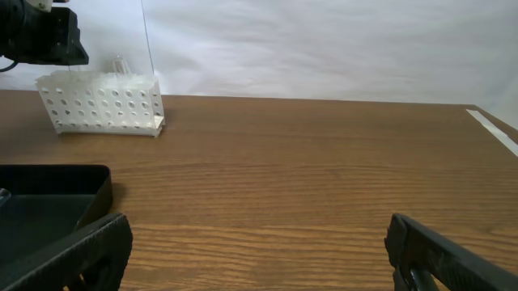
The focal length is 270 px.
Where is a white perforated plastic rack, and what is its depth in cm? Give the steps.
Position in the image: (98, 102)
Opposite edges: (99, 132), (101, 72)
Apparent size = √((101 − 99)² + (132 − 72)²) = 60 px
Real size ≈ 10.2 cm
Depth = focal length × real size / apparent size = 270 × 10.2 / 60 = 45.9 cm
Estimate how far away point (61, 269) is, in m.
0.067
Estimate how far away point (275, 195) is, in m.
0.354
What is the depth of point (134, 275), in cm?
25.4
